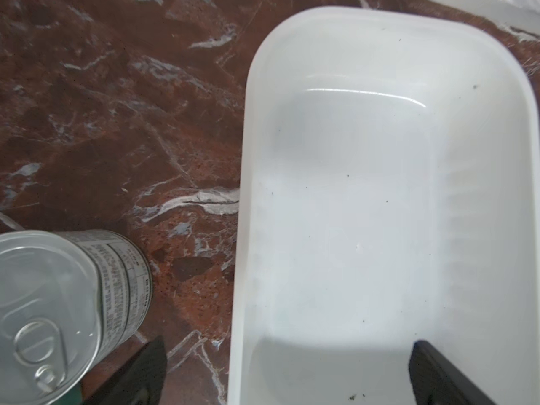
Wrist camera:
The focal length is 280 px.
the white tub seen at (391, 218) left-right offset: 3 in right.
fingertip plane to the white tub seen at (391, 218): 5 in.
